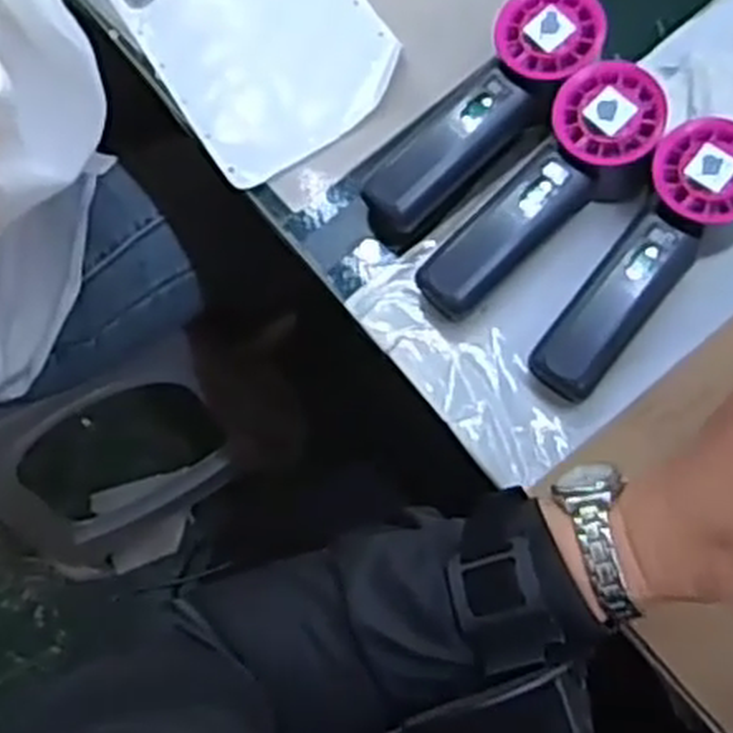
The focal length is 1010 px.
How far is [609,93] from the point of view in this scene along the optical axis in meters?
0.515

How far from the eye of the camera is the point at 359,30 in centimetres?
60.4

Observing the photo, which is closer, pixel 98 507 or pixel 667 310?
pixel 667 310

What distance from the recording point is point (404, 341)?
54.4 cm

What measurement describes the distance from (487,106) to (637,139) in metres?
0.084

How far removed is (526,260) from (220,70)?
22.2 centimetres

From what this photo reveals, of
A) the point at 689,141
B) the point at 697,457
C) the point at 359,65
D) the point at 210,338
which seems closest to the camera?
the point at 697,457

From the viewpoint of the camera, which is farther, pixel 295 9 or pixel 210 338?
pixel 210 338

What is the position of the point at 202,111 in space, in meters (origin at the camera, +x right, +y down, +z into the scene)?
(-0.096, -0.150, 0.603)

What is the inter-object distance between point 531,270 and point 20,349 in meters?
0.375

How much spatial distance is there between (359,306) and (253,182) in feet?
0.318

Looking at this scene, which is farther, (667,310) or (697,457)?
(667,310)

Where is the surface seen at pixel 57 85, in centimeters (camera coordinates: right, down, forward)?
(-16.4, -15.0, 54.9)

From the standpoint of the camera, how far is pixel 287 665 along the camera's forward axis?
0.407 meters

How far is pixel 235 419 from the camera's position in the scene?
122.7 cm

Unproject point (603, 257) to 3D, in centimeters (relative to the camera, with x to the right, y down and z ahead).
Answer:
(12.3, -5.7, 52.4)

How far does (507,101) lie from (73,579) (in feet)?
3.010

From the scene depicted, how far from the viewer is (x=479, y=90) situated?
1.793 feet

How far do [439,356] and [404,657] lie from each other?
18.3 cm

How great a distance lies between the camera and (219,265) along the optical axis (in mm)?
1158

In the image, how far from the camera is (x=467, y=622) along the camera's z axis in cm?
38.8

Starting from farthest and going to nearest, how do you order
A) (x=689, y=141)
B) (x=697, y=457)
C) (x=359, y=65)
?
(x=359, y=65) > (x=689, y=141) > (x=697, y=457)

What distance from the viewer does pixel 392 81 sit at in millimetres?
585
